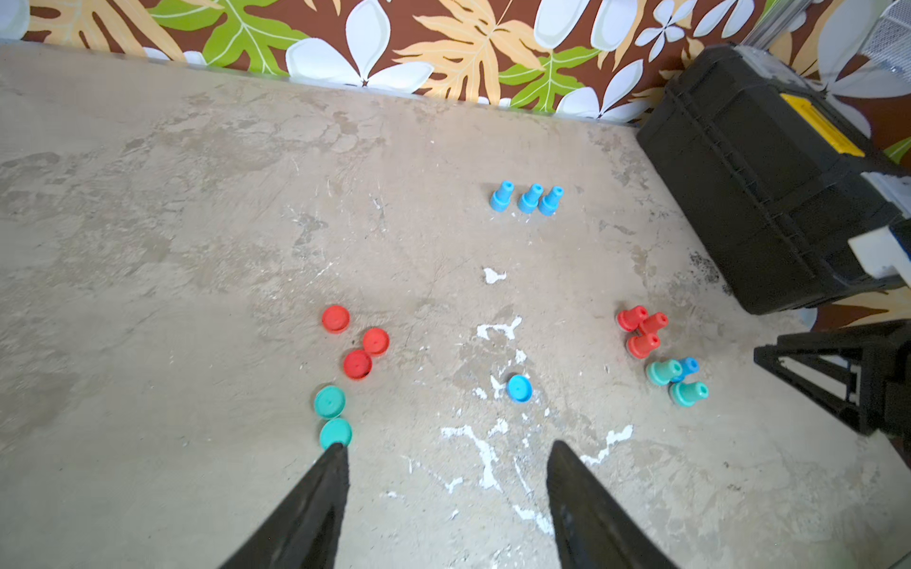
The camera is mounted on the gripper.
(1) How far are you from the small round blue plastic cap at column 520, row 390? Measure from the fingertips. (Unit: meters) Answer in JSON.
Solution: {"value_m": 0.26}
